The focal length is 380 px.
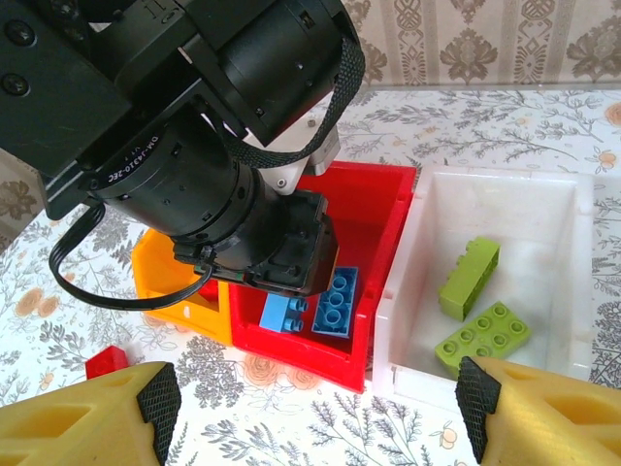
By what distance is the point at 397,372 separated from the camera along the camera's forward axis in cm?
25.8

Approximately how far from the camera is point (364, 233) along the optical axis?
387mm

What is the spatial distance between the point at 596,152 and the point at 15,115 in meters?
0.446

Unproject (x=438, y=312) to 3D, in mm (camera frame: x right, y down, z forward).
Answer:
(105, 67, 319)

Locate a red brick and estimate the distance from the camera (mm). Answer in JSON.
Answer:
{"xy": [109, 361], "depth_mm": 367}

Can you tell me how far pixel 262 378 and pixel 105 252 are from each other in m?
0.304

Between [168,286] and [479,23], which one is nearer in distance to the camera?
[168,286]

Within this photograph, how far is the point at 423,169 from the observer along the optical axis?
0.315 m

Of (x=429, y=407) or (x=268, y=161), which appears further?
(x=429, y=407)

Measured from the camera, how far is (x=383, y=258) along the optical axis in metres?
0.278

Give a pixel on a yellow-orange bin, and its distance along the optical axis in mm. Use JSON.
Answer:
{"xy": [160, 282], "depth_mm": 391}

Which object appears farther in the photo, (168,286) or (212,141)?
(168,286)

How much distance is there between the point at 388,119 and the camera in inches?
19.09

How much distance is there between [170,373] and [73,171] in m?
0.093

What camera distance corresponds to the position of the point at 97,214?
166 millimetres

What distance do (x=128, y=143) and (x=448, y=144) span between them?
1.222ft

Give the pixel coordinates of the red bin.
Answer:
(383, 223)

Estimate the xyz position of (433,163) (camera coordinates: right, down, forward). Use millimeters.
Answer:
(133, -77, 420)

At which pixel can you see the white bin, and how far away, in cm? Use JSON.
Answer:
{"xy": [427, 193], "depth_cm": 30.0}

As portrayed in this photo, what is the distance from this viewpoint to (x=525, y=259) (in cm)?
32.3

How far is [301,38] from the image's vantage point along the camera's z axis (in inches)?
5.65
